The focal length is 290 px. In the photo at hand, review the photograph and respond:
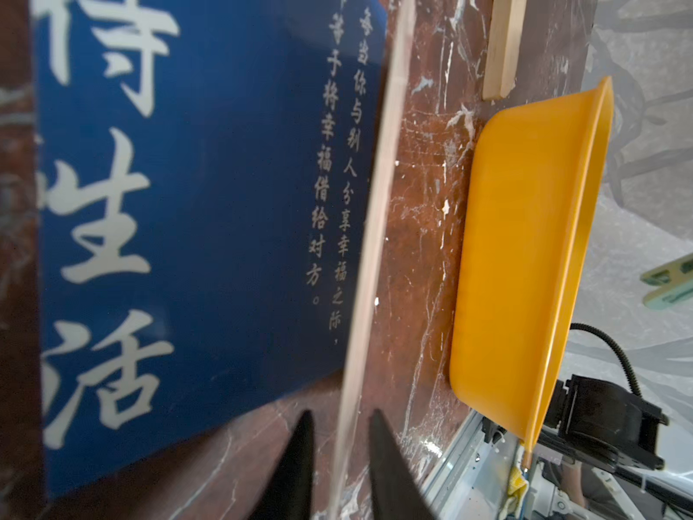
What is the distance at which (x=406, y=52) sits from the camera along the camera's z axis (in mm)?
130

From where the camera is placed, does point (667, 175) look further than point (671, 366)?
No

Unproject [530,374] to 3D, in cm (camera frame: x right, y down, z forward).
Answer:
(11.7, 6.8, 18.8)

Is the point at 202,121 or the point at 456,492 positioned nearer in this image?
the point at 202,121

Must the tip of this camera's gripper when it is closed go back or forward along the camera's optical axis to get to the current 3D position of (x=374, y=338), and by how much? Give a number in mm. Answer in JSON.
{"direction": "forward", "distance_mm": 58}

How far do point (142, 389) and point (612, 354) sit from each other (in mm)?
831

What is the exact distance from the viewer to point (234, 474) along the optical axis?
0.327 ft

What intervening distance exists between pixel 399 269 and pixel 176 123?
12.0 centimetres

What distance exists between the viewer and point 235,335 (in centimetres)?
9.0

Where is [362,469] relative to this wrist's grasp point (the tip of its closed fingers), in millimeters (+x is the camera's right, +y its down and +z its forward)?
(11, 63, 73)

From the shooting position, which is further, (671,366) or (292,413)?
(671,366)

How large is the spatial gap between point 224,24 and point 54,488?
0.354ft

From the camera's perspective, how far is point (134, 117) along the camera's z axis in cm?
6.2

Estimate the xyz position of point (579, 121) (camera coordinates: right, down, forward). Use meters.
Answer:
(0.126, -0.070, 0.159)

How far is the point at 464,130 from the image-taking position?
190mm

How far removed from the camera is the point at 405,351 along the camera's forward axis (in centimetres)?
18.3

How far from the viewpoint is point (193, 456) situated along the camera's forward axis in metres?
0.087

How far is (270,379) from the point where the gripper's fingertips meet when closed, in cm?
2.9

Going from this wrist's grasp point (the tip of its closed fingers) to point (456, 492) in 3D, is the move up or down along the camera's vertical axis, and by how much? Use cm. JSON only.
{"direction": "down", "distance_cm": 20.9}

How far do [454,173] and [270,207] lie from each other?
142 mm

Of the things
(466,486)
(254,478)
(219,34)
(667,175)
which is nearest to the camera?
(219,34)

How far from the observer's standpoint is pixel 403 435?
0.203 m

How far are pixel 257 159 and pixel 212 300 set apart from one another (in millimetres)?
41

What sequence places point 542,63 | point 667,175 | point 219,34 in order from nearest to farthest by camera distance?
point 219,34
point 542,63
point 667,175

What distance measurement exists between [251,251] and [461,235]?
174mm

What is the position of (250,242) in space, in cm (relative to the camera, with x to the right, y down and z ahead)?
(-2.9, -0.5, 8.8)

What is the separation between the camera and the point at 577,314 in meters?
0.647
